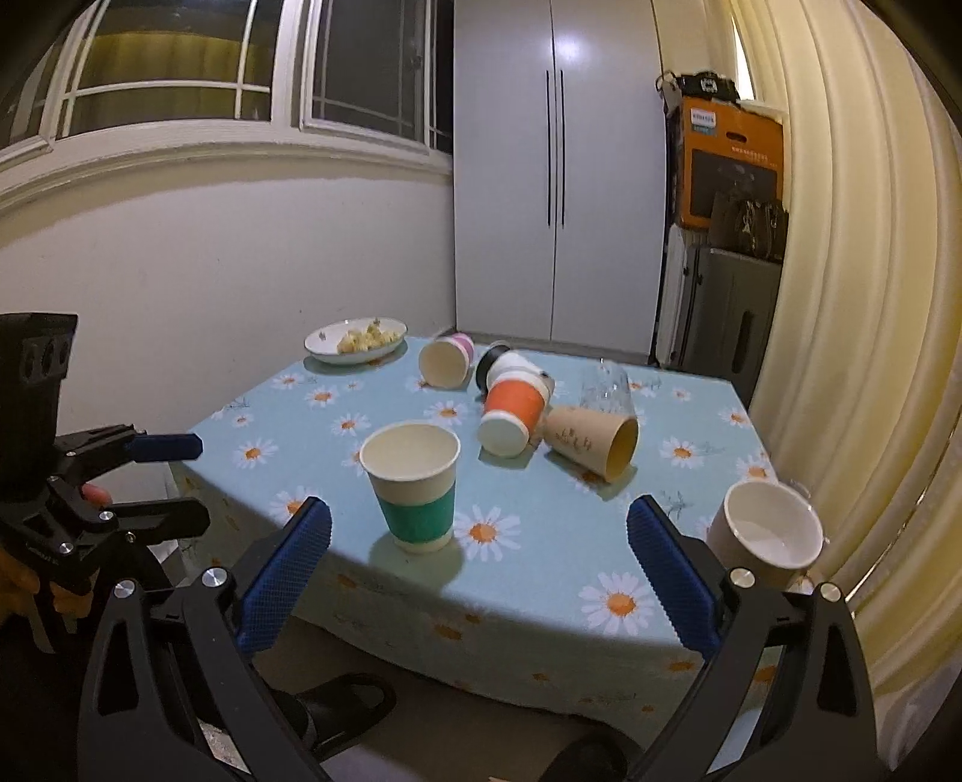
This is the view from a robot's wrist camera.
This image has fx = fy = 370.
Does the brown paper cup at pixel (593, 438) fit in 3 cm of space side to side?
No.

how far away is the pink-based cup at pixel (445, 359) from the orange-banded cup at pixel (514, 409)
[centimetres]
~18.3 cm.

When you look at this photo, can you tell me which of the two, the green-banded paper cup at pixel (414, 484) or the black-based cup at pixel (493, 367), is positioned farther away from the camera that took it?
The black-based cup.

